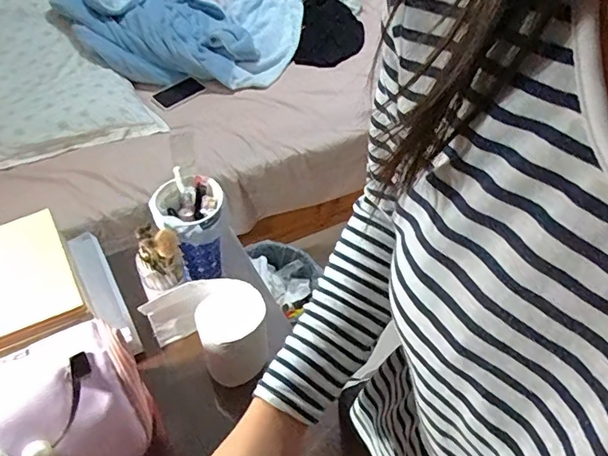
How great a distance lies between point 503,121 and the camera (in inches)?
7.88

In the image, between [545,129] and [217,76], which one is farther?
[217,76]

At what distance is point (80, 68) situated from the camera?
150.9 centimetres

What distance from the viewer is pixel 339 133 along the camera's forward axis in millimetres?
1521

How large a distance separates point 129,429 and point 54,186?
0.916 metres

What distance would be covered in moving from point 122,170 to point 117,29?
56.2 cm

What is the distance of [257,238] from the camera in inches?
64.74

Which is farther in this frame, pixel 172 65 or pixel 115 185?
pixel 172 65

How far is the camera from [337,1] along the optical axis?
1997mm

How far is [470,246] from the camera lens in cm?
21.8

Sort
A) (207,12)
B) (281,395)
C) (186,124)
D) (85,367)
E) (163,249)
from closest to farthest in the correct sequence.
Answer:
(281,395) < (85,367) < (163,249) < (186,124) < (207,12)

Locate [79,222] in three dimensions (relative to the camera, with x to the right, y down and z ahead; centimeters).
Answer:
(-53.3, -1.2, 122.3)

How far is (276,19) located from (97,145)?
2.800 feet

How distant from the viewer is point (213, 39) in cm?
165.7

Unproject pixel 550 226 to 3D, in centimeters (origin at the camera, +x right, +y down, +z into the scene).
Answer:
(9.4, 0.0, 18.6)

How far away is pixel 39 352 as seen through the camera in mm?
504

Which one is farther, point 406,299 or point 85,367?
point 85,367

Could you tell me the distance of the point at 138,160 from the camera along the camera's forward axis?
135.1 cm

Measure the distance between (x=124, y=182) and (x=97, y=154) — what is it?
12.4 cm

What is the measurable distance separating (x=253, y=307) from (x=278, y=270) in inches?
30.19

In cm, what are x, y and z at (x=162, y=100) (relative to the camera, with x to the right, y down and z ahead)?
(-42.6, -38.6, 154.7)

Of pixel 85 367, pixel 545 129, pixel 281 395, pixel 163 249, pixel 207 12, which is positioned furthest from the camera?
pixel 207 12

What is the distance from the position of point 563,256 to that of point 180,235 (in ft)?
1.729
